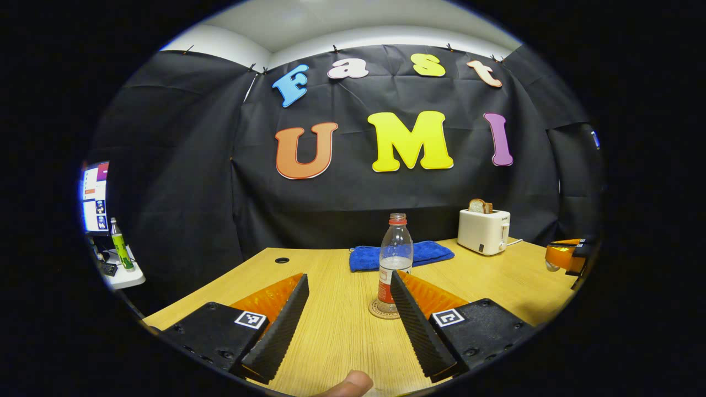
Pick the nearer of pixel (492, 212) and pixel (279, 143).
pixel (492, 212)

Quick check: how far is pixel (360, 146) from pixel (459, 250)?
about 57.4cm

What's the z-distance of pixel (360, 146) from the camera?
about 65.1cm

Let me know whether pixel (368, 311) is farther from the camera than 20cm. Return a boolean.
true

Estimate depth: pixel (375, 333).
about 19.7cm

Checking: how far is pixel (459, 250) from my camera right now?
about 51.8cm

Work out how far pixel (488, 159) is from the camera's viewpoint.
about 57.6cm

